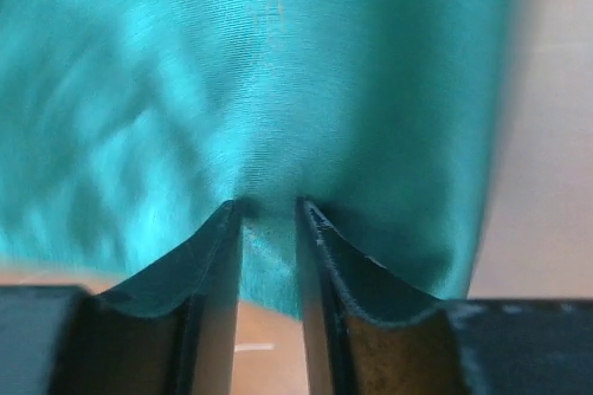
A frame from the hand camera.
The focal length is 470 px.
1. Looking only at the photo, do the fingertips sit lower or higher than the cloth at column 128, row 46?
Lower
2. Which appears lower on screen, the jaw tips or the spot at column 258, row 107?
The jaw tips
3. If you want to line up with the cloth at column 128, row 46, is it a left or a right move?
Left
